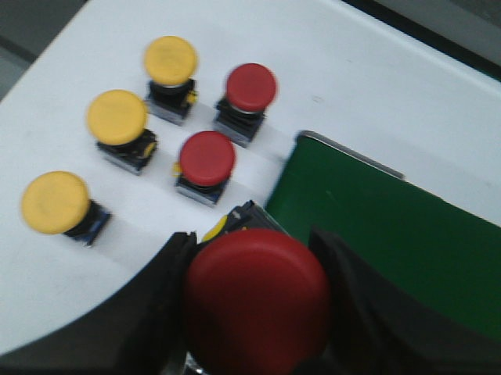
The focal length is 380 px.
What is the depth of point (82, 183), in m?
0.235
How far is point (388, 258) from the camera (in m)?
0.253
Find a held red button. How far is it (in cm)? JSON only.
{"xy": [255, 301], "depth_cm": 9.5}
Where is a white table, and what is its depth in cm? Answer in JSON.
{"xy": [369, 79], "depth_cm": 37.5}
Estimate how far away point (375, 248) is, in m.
0.253
